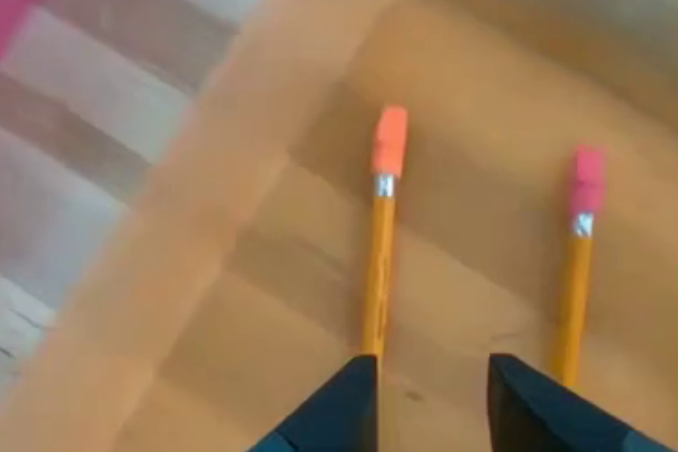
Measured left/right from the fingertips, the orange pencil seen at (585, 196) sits 2.3 inches right.
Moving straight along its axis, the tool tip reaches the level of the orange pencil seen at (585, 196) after 4.0 inches.
